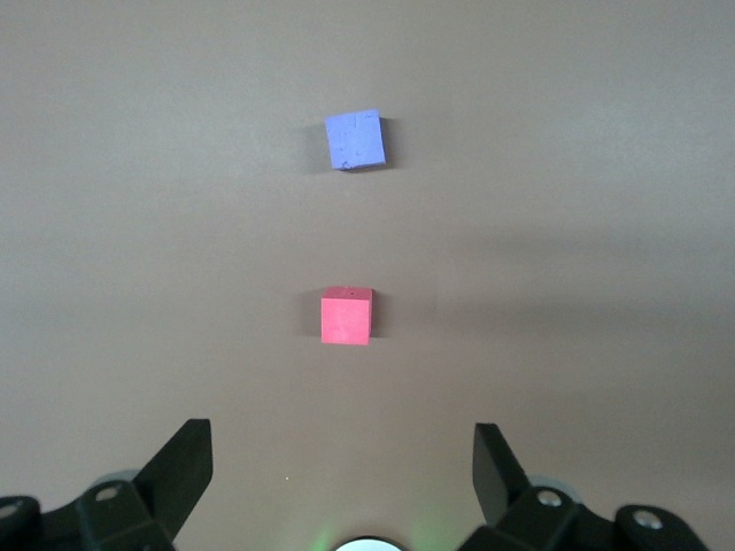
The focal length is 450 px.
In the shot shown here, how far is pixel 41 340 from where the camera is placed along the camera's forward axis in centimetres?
65.0

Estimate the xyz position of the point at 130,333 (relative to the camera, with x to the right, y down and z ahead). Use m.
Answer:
(-0.349, 0.077, 0.641)

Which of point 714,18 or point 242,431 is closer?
point 714,18

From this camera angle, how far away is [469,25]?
531mm

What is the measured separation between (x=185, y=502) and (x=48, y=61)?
0.658 meters

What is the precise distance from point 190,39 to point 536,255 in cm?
52.0

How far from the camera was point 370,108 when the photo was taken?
557 mm

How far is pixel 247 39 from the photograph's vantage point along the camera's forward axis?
54.7 centimetres

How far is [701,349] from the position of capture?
1.972 feet

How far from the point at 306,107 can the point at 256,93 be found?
0.214 ft

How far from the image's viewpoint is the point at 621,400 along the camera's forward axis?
0.623 meters

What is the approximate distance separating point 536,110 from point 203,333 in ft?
1.759

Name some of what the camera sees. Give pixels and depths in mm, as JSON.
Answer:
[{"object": "red cube", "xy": [345, 316], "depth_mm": 556}, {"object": "purple cube", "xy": [354, 140], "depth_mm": 511}]

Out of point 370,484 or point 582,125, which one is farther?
point 370,484

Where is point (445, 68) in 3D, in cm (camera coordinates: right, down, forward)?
(9.0, -26.0, 54.3)

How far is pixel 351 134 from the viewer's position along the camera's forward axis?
0.510 m

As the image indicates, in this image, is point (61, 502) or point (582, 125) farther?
point (61, 502)

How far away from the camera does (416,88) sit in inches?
21.63
